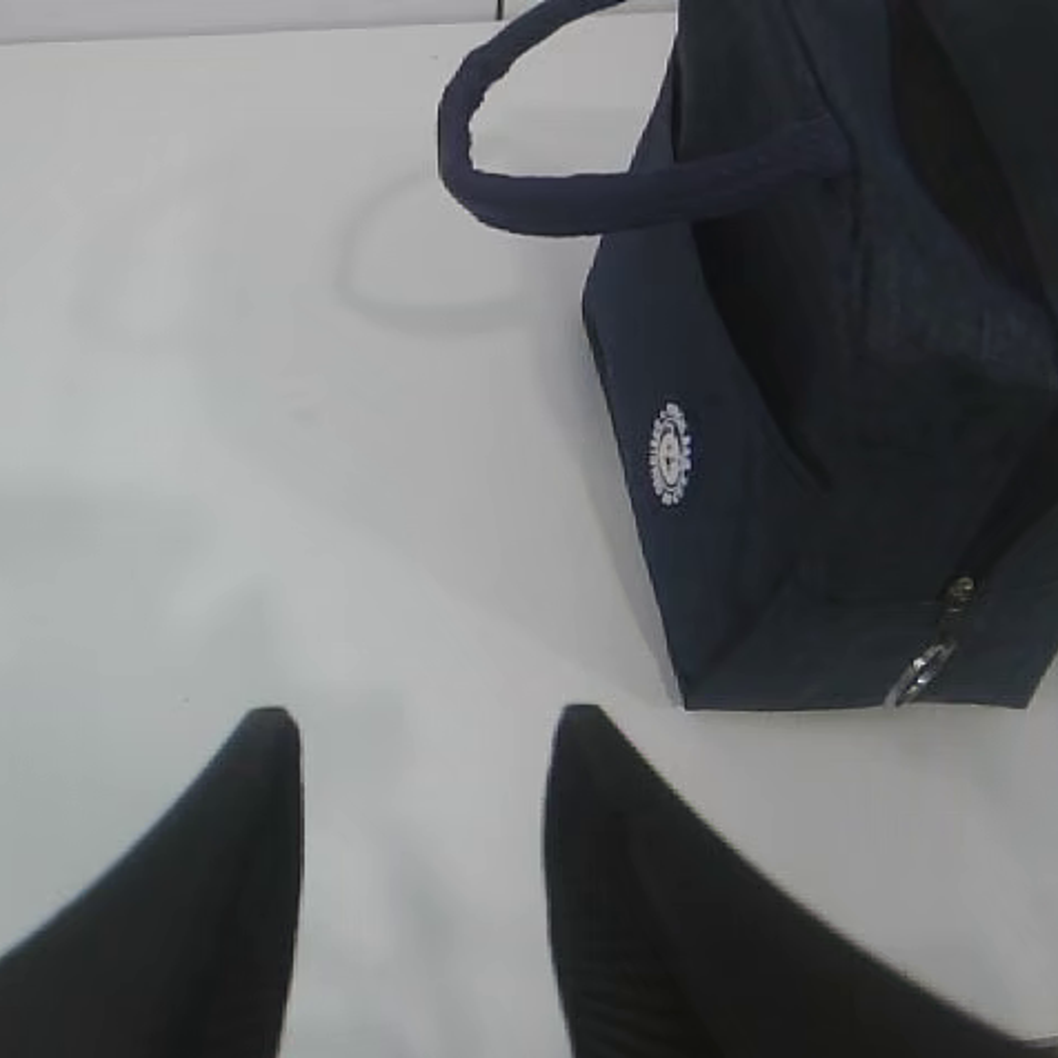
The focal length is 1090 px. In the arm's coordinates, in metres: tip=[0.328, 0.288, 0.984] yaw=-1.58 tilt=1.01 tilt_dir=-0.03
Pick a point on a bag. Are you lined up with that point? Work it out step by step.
Bag: pixel (847, 445)
Going straight down, the gripper lands: below the image
Offset right in the image: about 0.111 m
Offset up in the image: about 0.130 m
Image right, in the arm's axes = (cos(yaw), sin(yaw)) = (cos(-1.58), sin(-1.58)) = (-0.009, -1.000)
Image up, in the arm's axes = (-sin(yaw), cos(yaw)) = (1.000, -0.009)
Move = offset right * image right + offset up * image up = 0.111 * (-0.009, -1.000) + 0.130 * (1.000, -0.009) = (0.129, -0.112) m
Target = tip + move = (0.328, 0.288) + (0.129, -0.112) = (0.457, 0.176) m
Length of the move = sqrt(0.129^2 + (-0.112)^2) = 0.171 m
Lined up (within 0.02 m)? 0.171 >= 0.02, so no
